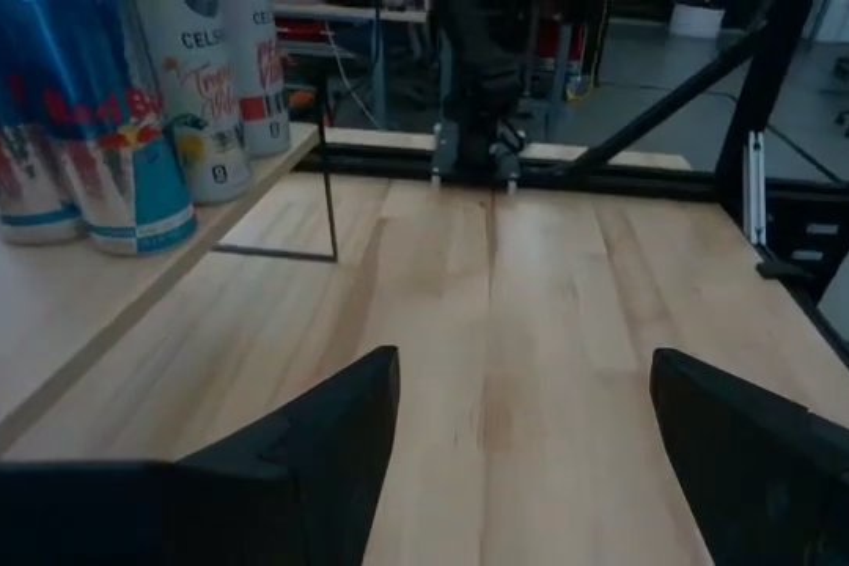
**Question:** How far does the blue can located at (85, 84) sit from the gripper fingertips?
**Answer:** 24.2cm

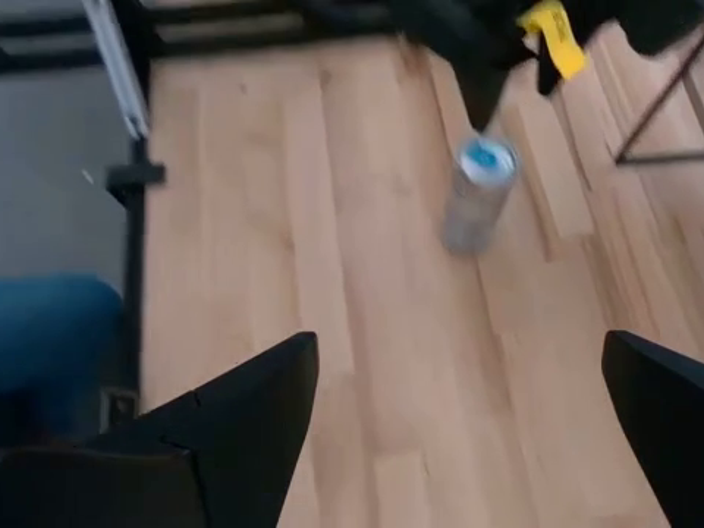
**Question:** How far does the canned beverage located at (486, 163) sit from the gripper fingertips?
**Answer:** 29.1cm

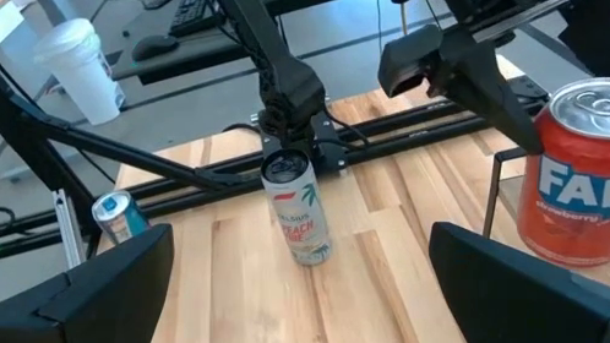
**Question:** How far does the can located at (588, 180) sit from the gripper fingertips?
**Answer:** 20.9cm

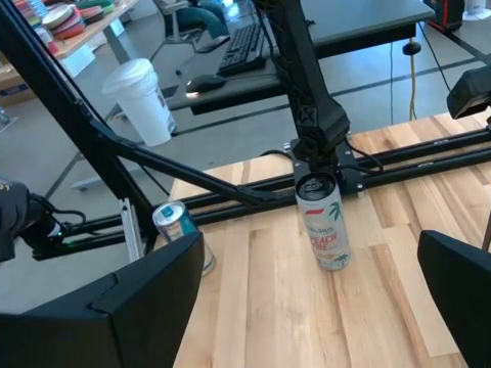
**Question:** How far does the drink can located at (171, 216) sit from the gripper fingertips?
**Answer:** 42.4cm

